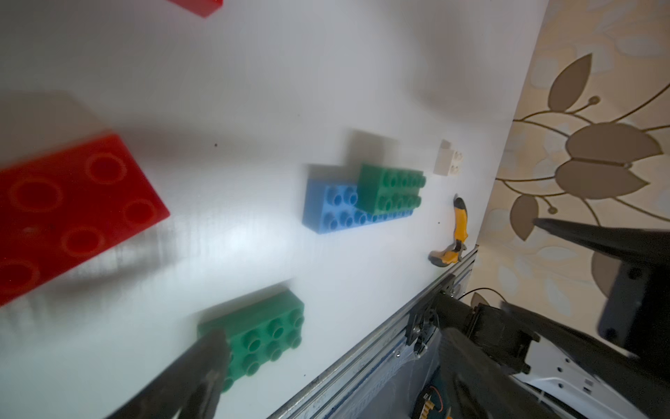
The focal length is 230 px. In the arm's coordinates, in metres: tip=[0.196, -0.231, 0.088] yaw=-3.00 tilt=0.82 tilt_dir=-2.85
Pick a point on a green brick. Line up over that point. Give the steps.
Green brick: pixel (261, 328)
Where the gripper would land: (245, 264)
Error right in the picture ≈ -0.003 m
Error up in the picture ≈ -0.034 m
Picture right, in the arm's axes = (cos(yaw), sin(yaw)) = (cos(-3.00), sin(-3.00)) = (-0.990, -0.141)
Picture up, in the arm's axes = (-sin(yaw), cos(yaw)) = (0.141, -0.990)
Move = error right × picture right + error up × picture up = -0.003 × (-0.990, -0.141) + (-0.034) × (0.141, -0.990) = (-0.002, 0.034) m
New position = tip + move = (0.196, -0.231) + (-0.002, 0.034) = (0.194, -0.197) m
Length of the move = √((-0.002)² + 0.034²) = 0.034 m
Already lined up (within 0.02 m)? 0.034 ≥ 0.02, so no
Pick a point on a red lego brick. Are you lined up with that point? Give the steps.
Red lego brick: pixel (80, 199)
Where the gripper would land: (245, 264)
Error right in the picture ≈ -0.055 m
Error up in the picture ≈ 0.058 m
Picture right, in the arm's axes = (cos(yaw), sin(yaw)) = (cos(-3.00), sin(-3.00)) = (-0.990, -0.141)
Picture up, in the arm's axes = (-sin(yaw), cos(yaw)) = (0.141, -0.990)
Move = error right × picture right + error up × picture up = -0.055 × (-0.990, -0.141) + 0.058 × (0.141, -0.990) = (0.063, -0.050) m
New position = tip + move = (0.196, -0.231) + (0.063, -0.050) = (0.259, -0.281) m
Length of the move = √(0.063² + (-0.050)²) = 0.080 m
Lined up (within 0.02 m)? 0.080 ≥ 0.02, so no
